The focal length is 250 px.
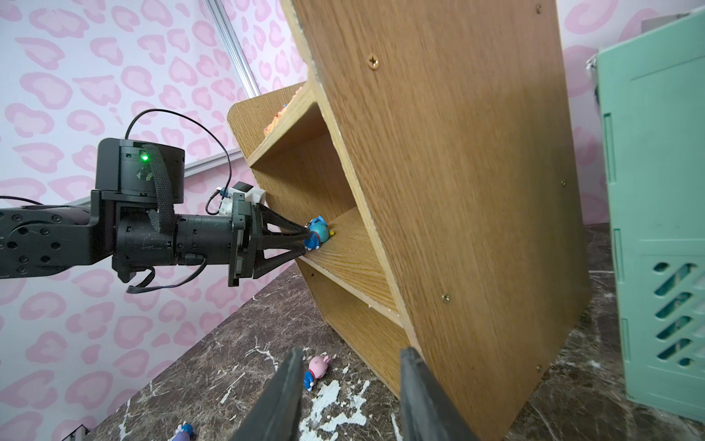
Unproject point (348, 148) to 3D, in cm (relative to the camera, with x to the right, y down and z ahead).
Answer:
(-0.1, -3.7, 13.5)

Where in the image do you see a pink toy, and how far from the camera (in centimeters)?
(319, 365), 37.5 centimeters

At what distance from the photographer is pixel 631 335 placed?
19.5 cm

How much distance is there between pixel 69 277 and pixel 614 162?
0.87 m

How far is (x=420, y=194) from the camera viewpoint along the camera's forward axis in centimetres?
16.0

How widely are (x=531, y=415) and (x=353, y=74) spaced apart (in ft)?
1.06

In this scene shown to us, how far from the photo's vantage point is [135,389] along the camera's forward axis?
1.936 ft

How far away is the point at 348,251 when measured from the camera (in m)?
0.31

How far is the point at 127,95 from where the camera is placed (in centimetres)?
62.4

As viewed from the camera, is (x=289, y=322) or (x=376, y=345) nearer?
(x=376, y=345)

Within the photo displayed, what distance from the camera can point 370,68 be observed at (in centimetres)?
13.7

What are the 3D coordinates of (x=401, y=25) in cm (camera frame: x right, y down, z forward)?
(3.0, -10.8, 14.6)

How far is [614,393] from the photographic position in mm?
230

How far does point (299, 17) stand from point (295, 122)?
0.219ft

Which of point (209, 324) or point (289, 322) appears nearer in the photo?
point (289, 322)

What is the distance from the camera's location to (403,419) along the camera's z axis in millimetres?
88

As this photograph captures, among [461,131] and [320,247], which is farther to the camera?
[320,247]

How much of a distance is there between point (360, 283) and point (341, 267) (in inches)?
2.03
